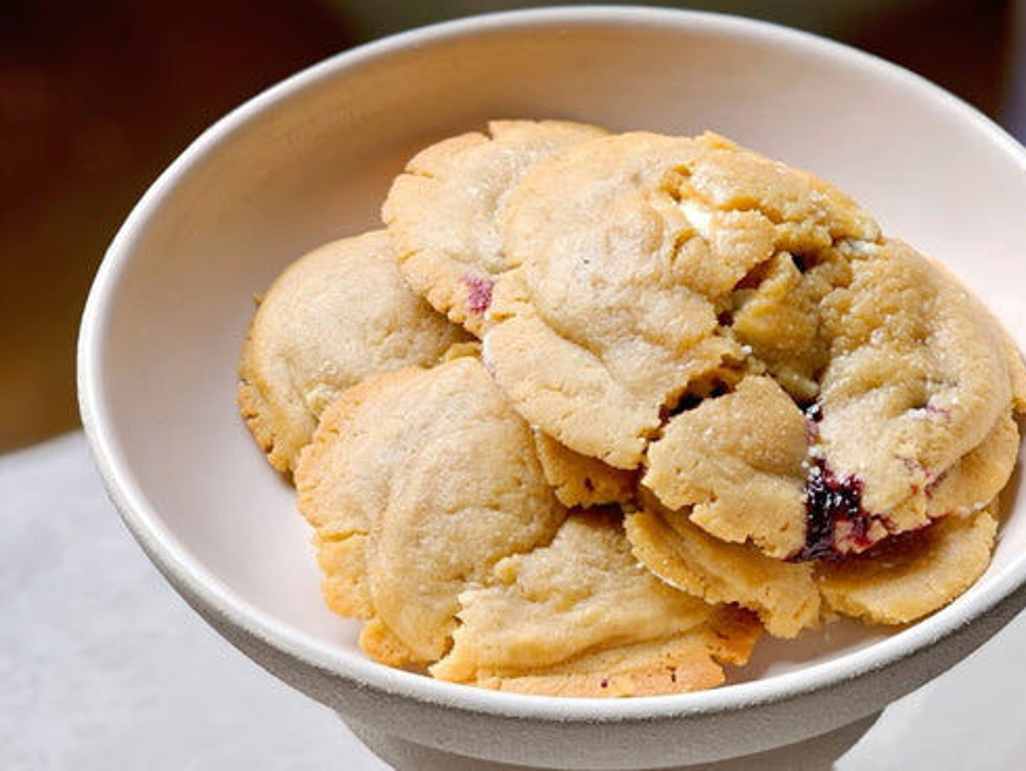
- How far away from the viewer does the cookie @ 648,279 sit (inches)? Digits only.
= 15.5
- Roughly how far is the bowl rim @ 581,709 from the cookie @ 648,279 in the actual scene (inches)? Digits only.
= 3.2
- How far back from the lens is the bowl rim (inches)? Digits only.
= 13.9
